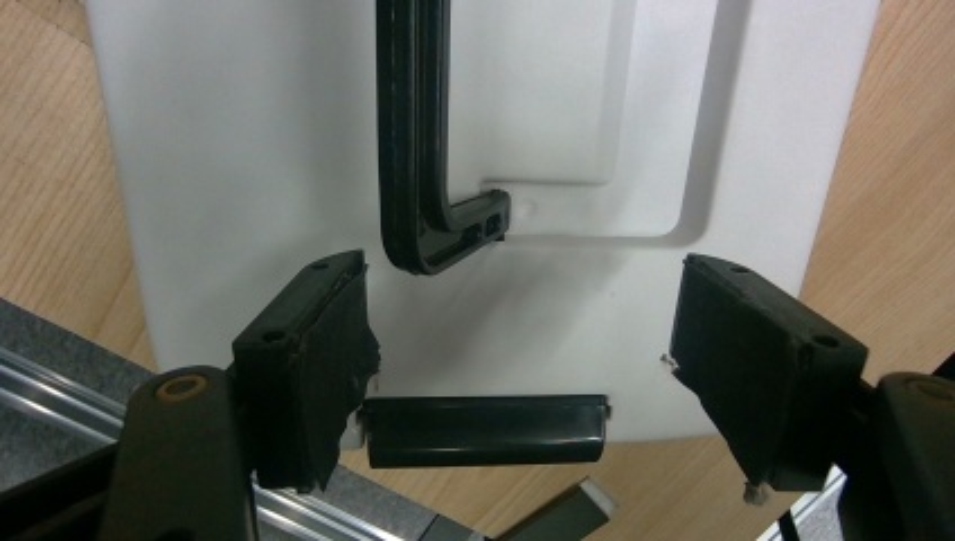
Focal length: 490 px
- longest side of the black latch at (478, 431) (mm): 70
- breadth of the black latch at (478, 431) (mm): 20
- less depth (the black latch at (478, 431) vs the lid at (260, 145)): lid
